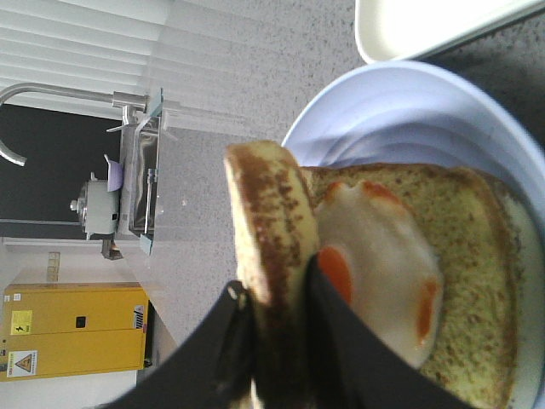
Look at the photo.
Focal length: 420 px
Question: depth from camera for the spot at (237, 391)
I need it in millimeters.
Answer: 81 millimeters

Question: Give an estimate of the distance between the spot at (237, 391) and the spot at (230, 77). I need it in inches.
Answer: 17.2 inches

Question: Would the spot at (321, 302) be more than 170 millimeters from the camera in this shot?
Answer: no

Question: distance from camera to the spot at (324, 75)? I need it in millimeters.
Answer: 285 millimeters

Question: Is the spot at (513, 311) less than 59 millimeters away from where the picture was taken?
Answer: no

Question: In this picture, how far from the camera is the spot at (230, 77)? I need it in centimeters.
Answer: 48.0 centimeters

